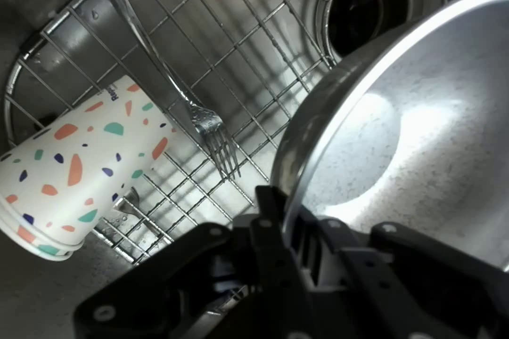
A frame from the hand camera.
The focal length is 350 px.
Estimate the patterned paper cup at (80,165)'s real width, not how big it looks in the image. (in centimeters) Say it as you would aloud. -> seven centimetres
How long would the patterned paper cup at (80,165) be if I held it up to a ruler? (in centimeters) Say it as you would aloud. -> twelve centimetres
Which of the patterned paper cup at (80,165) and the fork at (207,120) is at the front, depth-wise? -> the patterned paper cup
